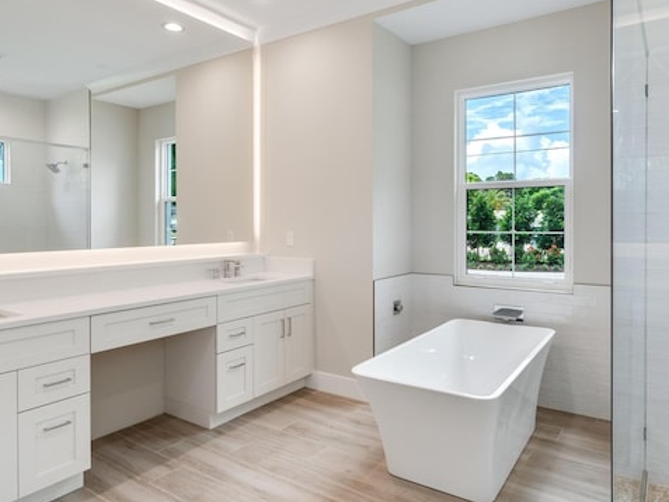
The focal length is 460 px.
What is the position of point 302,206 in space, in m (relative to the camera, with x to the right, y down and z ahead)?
(-0.24, -0.35, 3.54)

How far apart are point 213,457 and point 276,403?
2.50 ft

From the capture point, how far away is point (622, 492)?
1.43 m

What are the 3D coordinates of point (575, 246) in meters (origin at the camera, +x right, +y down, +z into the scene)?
(1.60, -0.03, 2.90)

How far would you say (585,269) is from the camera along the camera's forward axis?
2.86 m

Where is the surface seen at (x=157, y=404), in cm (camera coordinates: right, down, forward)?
(-115, 100, 317)

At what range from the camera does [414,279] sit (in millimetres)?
3630

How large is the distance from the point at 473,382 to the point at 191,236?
2198mm

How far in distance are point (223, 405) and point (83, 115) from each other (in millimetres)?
1913

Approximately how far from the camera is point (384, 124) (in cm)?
329

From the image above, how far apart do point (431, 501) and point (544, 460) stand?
73 cm

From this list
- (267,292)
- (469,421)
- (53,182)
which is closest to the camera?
(469,421)

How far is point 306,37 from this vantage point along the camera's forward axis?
345 cm

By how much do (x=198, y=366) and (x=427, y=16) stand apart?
2.77 metres

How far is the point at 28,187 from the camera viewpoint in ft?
8.35

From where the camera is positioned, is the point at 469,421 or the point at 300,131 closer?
the point at 469,421

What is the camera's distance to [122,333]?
2.40 m

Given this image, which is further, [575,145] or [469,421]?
[575,145]

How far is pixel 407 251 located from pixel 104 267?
6.84 feet

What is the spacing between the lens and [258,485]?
228 centimetres

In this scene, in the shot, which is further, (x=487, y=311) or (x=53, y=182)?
(x=487, y=311)

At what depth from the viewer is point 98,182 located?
2859 mm

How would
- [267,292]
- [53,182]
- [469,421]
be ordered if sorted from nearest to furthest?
[469,421] → [53,182] → [267,292]
